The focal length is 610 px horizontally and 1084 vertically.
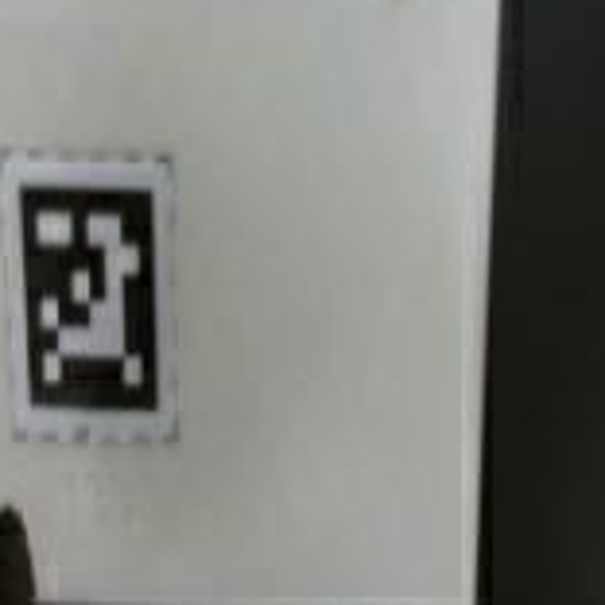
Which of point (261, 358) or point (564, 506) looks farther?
point (564, 506)

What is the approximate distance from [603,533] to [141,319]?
0.979ft

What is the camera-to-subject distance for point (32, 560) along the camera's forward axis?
0.326 ft

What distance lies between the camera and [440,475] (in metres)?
0.095

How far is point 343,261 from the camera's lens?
0.295 ft

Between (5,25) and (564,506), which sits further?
(564,506)

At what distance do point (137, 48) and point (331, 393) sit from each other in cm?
4.0

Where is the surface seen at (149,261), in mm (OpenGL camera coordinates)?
(-23, 3, -91)

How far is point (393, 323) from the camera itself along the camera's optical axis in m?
0.091

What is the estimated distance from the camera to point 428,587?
0.098 m

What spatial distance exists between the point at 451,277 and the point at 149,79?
47 millimetres

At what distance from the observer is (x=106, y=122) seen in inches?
3.49

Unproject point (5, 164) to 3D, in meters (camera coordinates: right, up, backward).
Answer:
(-0.043, 0.011, -0.090)

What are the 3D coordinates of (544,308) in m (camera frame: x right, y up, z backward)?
(0.118, -0.002, -0.296)

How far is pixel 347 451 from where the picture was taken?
0.095m

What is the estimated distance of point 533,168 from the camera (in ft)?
0.938

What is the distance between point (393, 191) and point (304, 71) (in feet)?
0.053

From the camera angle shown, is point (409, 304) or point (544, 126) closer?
point (409, 304)

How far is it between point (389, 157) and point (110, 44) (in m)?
0.041

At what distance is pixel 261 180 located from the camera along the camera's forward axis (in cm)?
8.9

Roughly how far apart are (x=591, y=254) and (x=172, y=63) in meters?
0.262
